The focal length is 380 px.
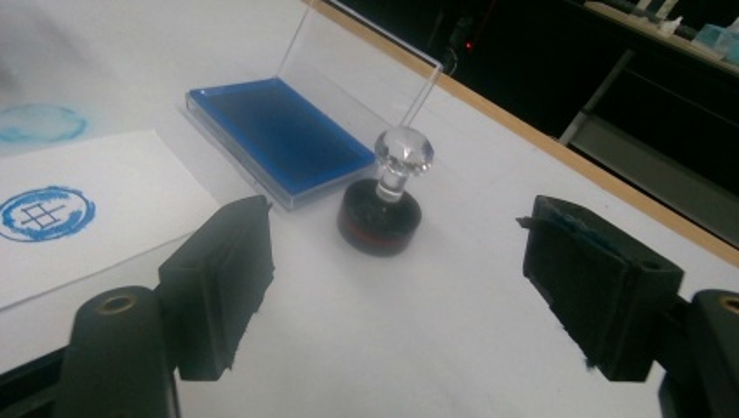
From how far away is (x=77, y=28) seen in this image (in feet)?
1.124

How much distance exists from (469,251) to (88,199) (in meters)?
0.242

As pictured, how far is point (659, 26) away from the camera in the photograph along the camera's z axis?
1.072 metres

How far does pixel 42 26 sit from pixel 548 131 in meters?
1.756

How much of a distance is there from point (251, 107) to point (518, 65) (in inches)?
70.28

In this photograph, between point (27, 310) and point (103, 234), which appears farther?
point (103, 234)

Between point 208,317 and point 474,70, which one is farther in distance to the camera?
point 474,70

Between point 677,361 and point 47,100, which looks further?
point 47,100

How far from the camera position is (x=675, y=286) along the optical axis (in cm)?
6.5

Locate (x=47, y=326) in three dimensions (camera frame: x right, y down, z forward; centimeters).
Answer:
(-13.8, 5.1, 16.2)

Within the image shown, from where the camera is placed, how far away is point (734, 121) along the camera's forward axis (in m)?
1.251

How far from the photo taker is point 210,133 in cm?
28.7

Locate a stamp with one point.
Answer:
[384, 209]

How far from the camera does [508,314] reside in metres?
0.238

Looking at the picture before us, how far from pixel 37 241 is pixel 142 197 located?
5.3 cm

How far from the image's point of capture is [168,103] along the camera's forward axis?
0.986 ft

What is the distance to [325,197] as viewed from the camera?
26.9cm

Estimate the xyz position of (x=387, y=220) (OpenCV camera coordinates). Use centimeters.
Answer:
(1.2, 0.7, 23.5)
